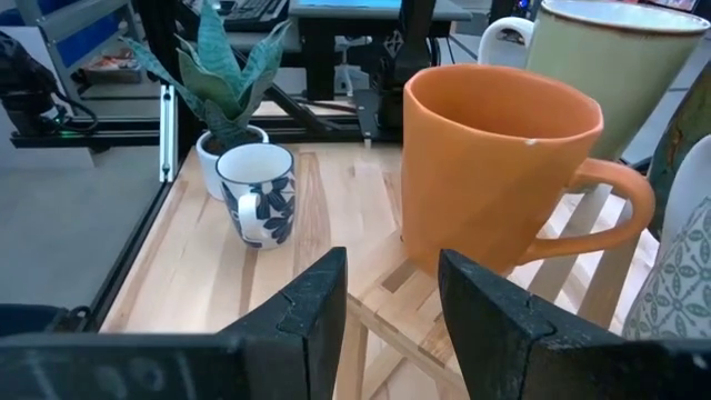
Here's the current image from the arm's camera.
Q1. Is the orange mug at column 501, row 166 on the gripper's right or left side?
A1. Right.

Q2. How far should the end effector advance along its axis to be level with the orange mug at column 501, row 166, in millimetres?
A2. 47 millimetres.

